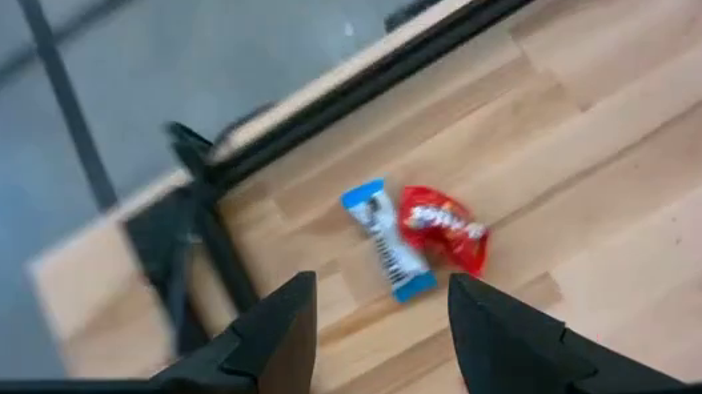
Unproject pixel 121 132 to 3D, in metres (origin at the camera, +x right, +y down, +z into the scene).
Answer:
(-0.734, -0.206, 1.375)

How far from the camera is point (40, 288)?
387mm

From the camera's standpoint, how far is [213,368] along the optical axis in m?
0.06

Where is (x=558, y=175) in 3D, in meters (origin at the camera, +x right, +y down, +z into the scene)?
(0.155, -0.016, 0.324)

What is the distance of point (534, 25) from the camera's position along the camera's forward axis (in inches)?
13.53

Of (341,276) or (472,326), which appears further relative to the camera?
(341,276)

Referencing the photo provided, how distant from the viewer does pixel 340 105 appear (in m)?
0.35

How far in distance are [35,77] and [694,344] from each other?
1.86 m

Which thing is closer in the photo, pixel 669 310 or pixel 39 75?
pixel 669 310

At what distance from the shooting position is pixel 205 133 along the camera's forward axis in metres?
1.31

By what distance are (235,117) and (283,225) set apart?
40.36 inches

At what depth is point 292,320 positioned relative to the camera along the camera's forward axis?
0.08 metres

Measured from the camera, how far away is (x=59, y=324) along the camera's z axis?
1.241 feet

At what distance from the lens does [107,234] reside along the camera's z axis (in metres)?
0.37

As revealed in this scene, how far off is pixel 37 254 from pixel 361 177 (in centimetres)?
146.6

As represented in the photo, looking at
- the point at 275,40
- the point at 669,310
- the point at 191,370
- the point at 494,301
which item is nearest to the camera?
the point at 191,370

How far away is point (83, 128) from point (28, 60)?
1.192 feet

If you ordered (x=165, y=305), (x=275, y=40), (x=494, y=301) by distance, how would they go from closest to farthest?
1. (x=494, y=301)
2. (x=165, y=305)
3. (x=275, y=40)

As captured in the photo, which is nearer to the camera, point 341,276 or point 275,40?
point 341,276

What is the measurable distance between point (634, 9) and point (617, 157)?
0.377 ft

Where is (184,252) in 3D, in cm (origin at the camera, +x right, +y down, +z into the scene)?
(-13.6, 4.5, 34.8)

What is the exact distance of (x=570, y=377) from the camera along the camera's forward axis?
59 mm

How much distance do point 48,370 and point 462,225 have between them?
1.53m
